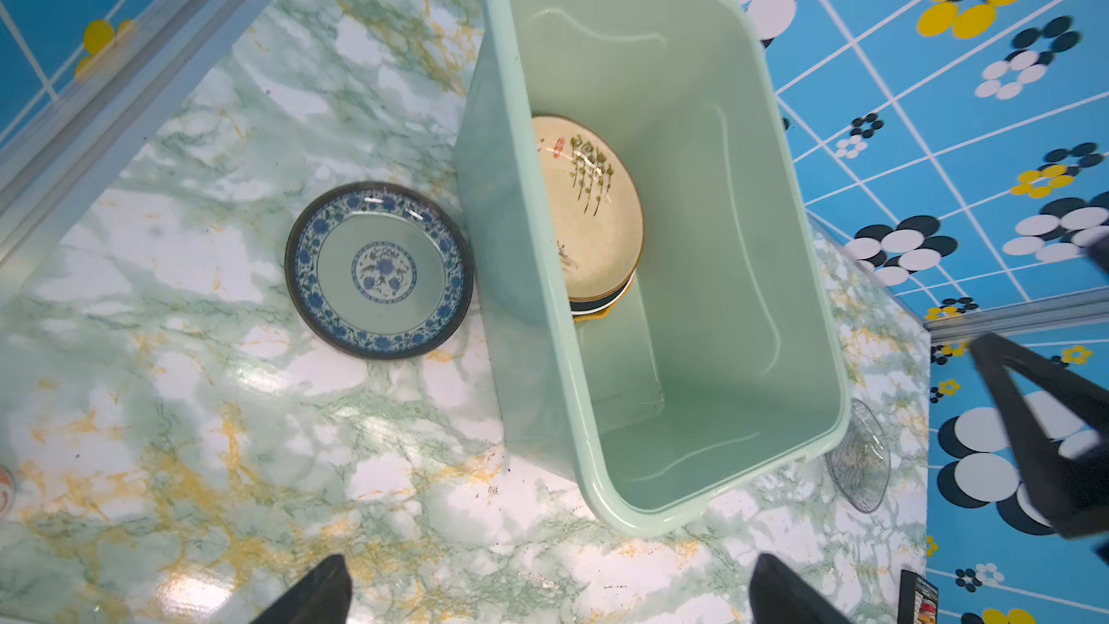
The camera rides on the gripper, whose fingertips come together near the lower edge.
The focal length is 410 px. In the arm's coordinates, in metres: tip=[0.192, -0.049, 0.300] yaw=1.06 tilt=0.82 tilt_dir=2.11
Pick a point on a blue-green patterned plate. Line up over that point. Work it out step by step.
Blue-green patterned plate: at (380, 269)
Where the gripper would land: (381, 478)
Offset right in the picture ≈ -0.014 m
Offset up in the picture ≈ 0.171 m
Picture right, in the arm's axes = (cos(yaw), sin(yaw)) = (cos(1.06), sin(1.06)) = (0.489, 0.872)
Picture up, in the arm's axes = (-sin(yaw), cos(yaw)) = (-0.872, 0.489)
Move = offset right × picture right + offset up × picture up = -0.014 × (0.489, 0.872) + 0.171 × (-0.872, 0.489) = (-0.156, 0.071) m
New position = tip + move = (0.192, -0.049) + (-0.156, 0.071) = (0.036, 0.022) m
Length of the move = √((-0.156)² + 0.071²) = 0.171 m
Lined up already (within 0.02 m)? 0.171 ≥ 0.02, so no
